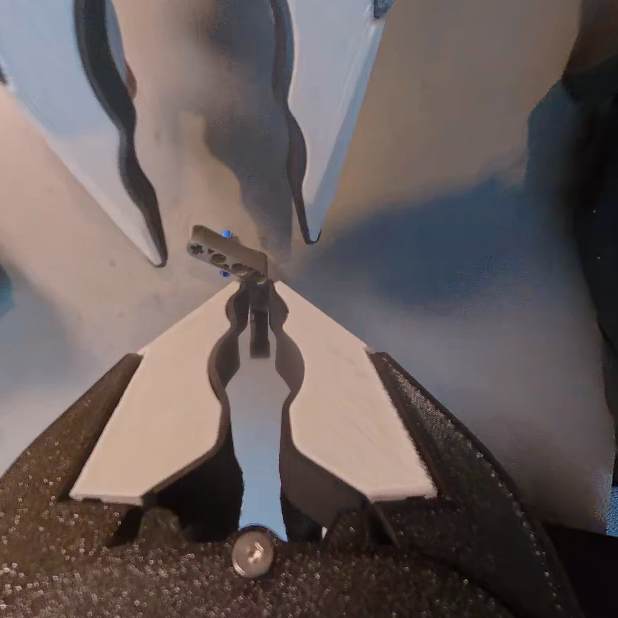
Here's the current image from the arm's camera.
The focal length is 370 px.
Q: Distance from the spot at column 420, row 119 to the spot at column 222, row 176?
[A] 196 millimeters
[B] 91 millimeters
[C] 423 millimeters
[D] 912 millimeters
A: [B] 91 millimeters
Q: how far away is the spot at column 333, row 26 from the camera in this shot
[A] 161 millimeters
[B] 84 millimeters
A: [B] 84 millimeters
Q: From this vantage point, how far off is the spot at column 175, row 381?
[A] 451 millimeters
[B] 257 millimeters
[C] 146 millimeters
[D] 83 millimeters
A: [D] 83 millimeters
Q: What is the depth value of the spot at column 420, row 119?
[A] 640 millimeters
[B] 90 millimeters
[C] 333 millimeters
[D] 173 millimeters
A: [D] 173 millimeters
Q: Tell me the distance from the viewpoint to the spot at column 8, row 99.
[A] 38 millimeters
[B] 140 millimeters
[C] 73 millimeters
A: [B] 140 millimeters
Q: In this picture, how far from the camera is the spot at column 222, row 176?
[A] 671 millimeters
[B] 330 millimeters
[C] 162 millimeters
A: [C] 162 millimeters
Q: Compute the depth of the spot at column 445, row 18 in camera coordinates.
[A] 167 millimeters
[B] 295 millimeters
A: [A] 167 millimeters
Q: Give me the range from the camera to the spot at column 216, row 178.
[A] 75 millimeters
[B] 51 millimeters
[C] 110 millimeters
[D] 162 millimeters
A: [D] 162 millimeters
